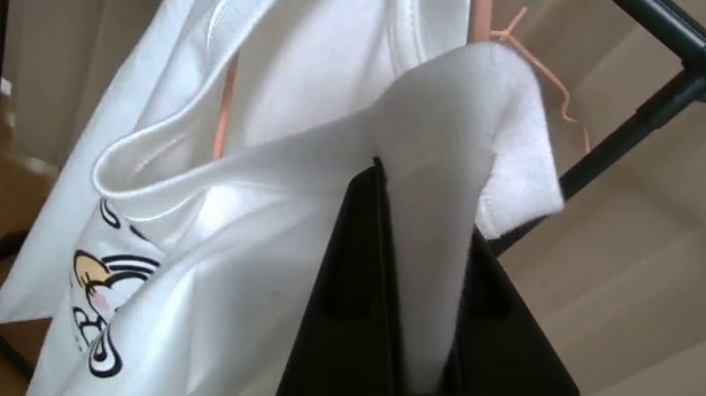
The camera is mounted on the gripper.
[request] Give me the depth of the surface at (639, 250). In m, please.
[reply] 0.624 m, roughly.
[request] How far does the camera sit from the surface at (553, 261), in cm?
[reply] 69.6 cm or so.
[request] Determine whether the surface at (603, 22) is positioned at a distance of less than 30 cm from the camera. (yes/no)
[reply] No.
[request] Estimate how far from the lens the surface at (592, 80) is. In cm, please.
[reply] The camera is 59.0 cm from the surface at (592, 80).
